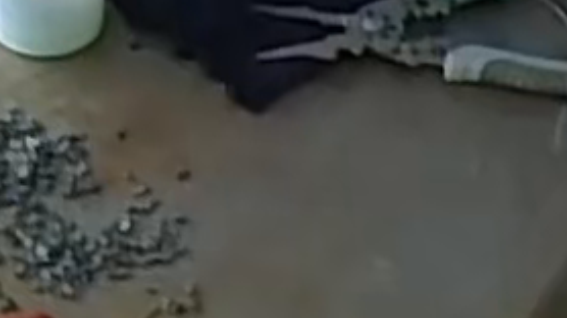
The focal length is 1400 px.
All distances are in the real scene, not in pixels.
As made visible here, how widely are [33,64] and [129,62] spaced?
5.2 cm

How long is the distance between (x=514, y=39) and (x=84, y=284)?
276mm

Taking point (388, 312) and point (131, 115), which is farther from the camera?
point (131, 115)

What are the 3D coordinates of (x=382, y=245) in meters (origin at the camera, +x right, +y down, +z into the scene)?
(0.047, 0.041, 0.673)

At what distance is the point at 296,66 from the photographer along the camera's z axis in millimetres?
751

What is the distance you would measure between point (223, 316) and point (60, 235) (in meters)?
0.090

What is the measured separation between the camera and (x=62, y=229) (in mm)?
663

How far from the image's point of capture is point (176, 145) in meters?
0.707

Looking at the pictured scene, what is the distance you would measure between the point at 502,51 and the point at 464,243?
0.124 metres

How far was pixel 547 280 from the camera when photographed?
66.2 cm

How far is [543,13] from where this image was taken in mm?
786

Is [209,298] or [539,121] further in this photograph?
[539,121]

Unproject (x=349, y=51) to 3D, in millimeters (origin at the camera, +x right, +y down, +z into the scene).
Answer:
(35, -57, 759)

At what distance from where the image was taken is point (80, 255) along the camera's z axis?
2.135 ft

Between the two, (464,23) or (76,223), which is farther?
(464,23)

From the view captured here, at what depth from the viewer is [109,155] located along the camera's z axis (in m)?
0.697

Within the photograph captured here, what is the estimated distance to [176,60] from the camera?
757 mm

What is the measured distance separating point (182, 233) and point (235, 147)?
0.068m

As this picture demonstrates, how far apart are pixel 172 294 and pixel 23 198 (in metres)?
0.093

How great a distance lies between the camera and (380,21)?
0.773 metres

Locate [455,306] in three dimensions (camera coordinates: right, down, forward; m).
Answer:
(0.078, 0.067, 0.650)
